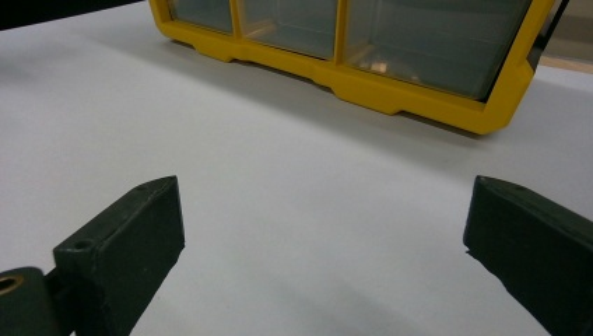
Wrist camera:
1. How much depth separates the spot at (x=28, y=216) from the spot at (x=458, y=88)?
~44 mm
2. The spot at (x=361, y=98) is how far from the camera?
~251 mm
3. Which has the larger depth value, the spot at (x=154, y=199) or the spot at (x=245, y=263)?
the spot at (x=245, y=263)
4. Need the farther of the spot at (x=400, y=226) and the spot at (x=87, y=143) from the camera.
the spot at (x=87, y=143)
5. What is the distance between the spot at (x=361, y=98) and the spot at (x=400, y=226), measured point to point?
~125 mm
